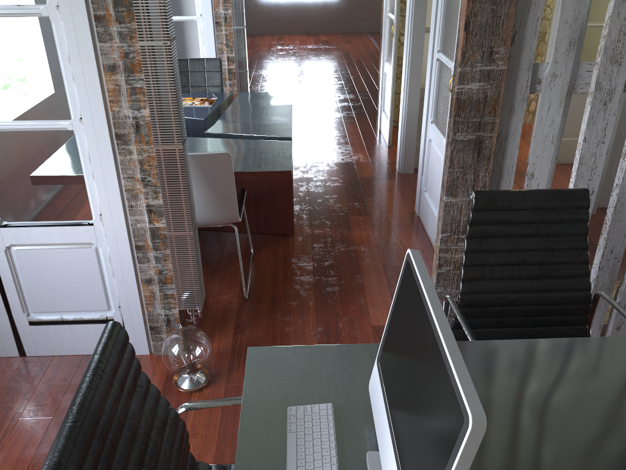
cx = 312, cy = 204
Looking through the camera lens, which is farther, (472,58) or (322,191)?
(322,191)

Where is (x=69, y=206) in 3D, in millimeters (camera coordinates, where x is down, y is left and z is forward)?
(8, 1039, 2314)

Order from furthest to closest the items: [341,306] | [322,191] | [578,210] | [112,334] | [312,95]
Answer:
[312,95] → [322,191] → [341,306] → [578,210] → [112,334]

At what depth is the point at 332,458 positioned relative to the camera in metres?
1.25

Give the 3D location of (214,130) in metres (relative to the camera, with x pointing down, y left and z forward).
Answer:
(-0.50, 0.67, 3.66)

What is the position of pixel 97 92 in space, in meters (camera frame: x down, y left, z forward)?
(-0.43, 0.83, 2.08)

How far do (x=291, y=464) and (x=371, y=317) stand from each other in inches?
66.4

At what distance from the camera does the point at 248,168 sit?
120 inches

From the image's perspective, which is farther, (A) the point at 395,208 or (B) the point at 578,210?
(A) the point at 395,208

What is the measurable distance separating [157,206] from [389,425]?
4.84ft

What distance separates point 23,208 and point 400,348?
1858 mm

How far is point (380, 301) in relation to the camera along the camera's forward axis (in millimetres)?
3025

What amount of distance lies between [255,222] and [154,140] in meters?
1.61

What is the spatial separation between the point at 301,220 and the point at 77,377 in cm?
184

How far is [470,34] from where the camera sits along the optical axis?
193cm

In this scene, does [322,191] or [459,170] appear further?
[322,191]

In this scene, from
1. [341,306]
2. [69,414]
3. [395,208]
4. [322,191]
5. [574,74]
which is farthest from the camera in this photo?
[322,191]

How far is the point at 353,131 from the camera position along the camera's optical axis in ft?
18.5

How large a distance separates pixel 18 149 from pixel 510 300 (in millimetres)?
2012

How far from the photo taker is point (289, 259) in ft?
11.2

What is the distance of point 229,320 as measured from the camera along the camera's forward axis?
9.47 ft

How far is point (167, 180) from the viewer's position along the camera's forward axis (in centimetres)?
221

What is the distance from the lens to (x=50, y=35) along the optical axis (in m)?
2.00
